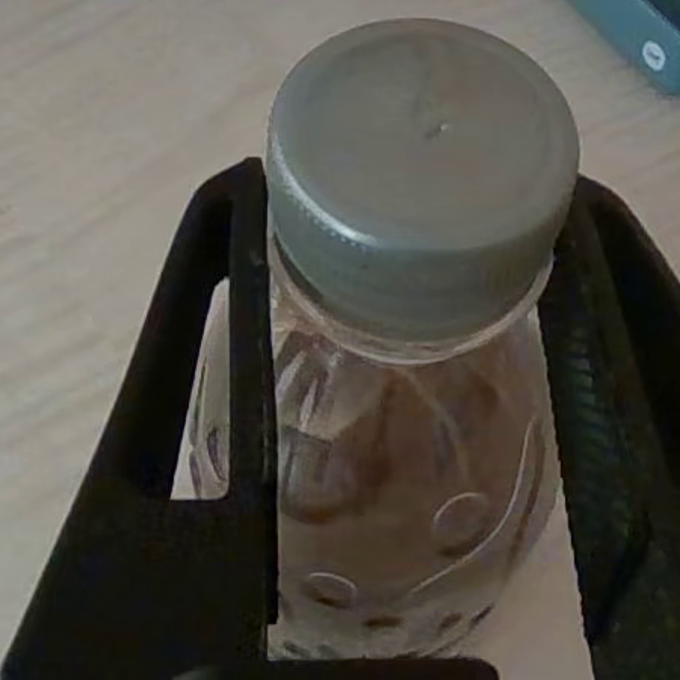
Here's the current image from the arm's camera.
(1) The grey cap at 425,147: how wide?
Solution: about 34 millimetres
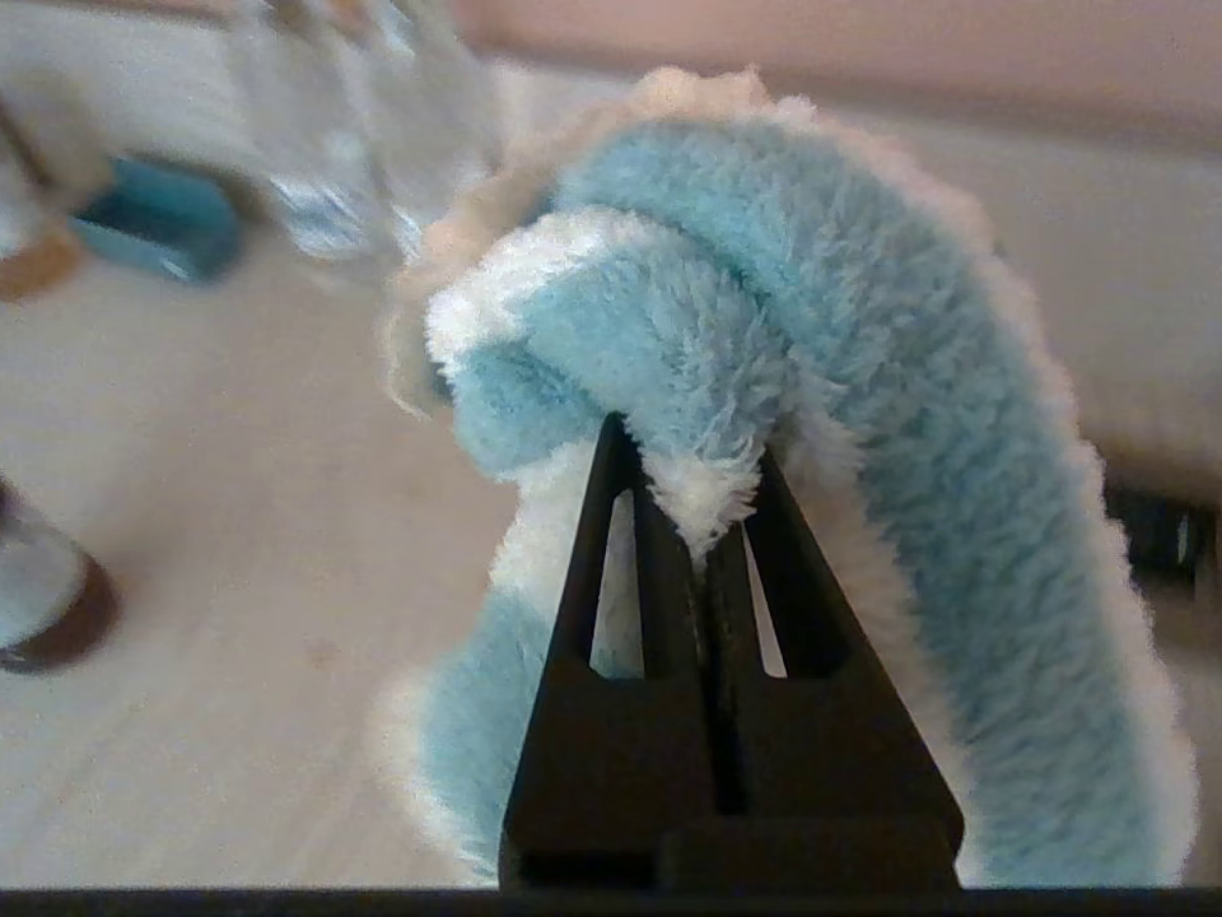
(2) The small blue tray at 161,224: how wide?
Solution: about 74 millimetres
